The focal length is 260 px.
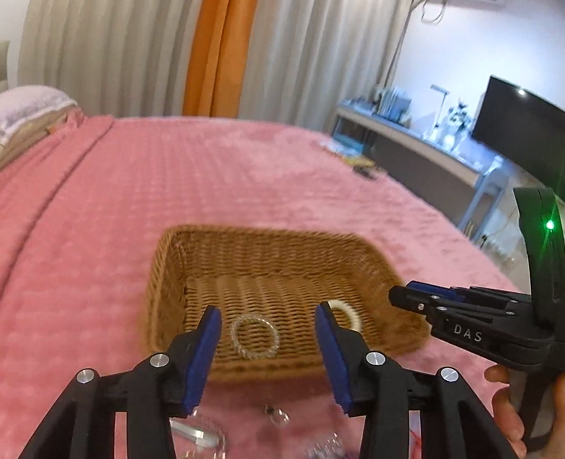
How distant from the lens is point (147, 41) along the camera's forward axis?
1189 mm

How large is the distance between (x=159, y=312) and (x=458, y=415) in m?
0.214

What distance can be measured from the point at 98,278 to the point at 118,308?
0.060 meters

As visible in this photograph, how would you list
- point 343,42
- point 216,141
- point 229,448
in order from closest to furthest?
point 229,448
point 216,141
point 343,42

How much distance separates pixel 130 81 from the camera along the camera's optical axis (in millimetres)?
1309

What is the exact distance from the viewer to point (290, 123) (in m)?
1.987

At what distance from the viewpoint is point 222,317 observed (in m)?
0.256

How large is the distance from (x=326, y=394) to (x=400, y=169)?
6.795 ft

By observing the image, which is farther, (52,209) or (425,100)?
(425,100)

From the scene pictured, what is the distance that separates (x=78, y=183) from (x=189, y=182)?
266 mm

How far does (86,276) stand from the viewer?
0.833ft

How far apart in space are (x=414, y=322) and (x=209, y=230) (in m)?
0.261

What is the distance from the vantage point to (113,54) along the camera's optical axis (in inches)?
44.78

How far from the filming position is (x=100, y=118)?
862mm

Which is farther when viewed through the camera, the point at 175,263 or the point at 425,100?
the point at 425,100

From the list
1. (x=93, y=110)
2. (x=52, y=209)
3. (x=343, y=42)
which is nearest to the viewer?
(x=52, y=209)

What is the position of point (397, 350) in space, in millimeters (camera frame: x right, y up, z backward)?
(112, -113, -208)

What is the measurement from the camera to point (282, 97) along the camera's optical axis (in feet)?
6.062

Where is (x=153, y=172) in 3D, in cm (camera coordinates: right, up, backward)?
(-29.8, 13.8, -53.9)

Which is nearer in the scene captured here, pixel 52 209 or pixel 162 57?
pixel 52 209

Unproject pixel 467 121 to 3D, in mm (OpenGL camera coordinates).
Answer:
(1357, 815, -1401)

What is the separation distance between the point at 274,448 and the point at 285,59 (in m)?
2.137

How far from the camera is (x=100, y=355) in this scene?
0.183 metres
